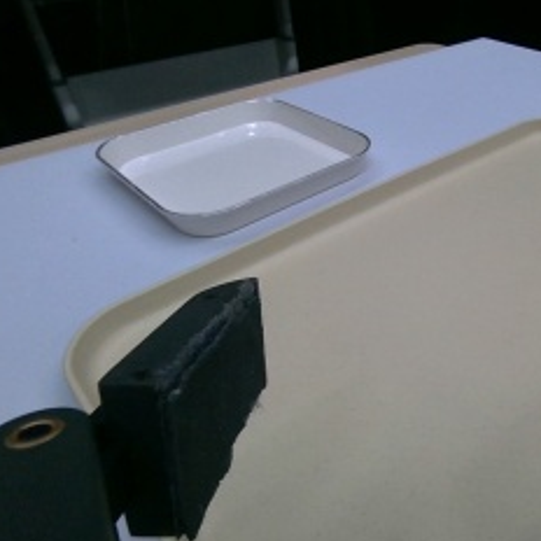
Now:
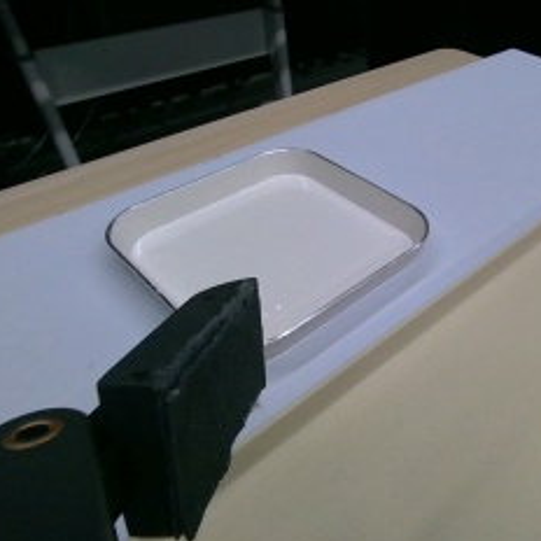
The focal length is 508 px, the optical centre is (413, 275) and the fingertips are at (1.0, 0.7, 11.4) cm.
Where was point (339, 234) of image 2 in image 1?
[295, 159]
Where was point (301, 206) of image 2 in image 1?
[268, 141]
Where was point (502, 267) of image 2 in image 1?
[429, 173]
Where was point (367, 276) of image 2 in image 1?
[305, 173]
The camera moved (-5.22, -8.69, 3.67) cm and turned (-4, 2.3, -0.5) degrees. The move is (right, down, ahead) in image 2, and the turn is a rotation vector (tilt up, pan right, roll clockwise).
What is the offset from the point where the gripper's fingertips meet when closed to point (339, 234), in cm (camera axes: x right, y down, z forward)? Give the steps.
Match in image 1: (295, 159)
Lens distortion: small
With the camera's turn undone = (295, 159) rotated by (4, -2.3, 0.5) degrees = (272, 118)
Disparity in y = 118 - 234 = -116 px
Pixels from centre = 118 - 275 = -157 px
Depth = (focal length * move down - pixels from centre * move ahead) / disparity = (508 * (-8.69) - (-157) * 3.67) / (-116) = (-4414.52 - (-576.19)) / (-116) = -3838.33 / (-116) = 33.1 cm
Right of the camera = (x - centre x) * depth / focal length = (339 - 413) * 33.1 / 508 = -4.8 cm
Down from the camera = (y - centre y) * depth / focal length = (234 - 275) * 33.1 / 508 = -2.7 cm
Offset = (right, down, depth) - fingertips = (-4.8, -2.7, 33.1) - (1.0, 0.7, 11.4) = (-5.8, -3.4, 21.7) cm
Between the fingers? no
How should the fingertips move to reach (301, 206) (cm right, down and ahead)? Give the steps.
Match in image 1: (268, 141)
Lens distortion: small
With the camera's turn undone = (268, 141) rotated by (4, -2.3, 0.5) degrees = (244, 99)
Disparity in y = 99 - 206 = -107 px
Pixels from centre = 99 - 275 = -176 px
Depth = (focal length * move down - pixels from centre * move ahead) / disparity = (508 * (-8.69) - (-176) * 3.67) / (-107) = (-4414.52 - (-645.92)) / (-107) = -3768.6 / (-107) = 35.2 cm
Right of the camera = (x - centre x) * depth / focal length = (301 - 413) * 35.2 / 508 = -7.8 cm
Down from the camera = (y - centre y) * depth / focal length = (206 - 275) * 35.2 / 508 = -4.8 cm
Offset = (right, down, depth) - fingertips = (-7.8, -4.8, 35.2) - (1.0, 0.7, 11.4) = (-8.8, -5.5, 23.8) cm
Between the fingers? no
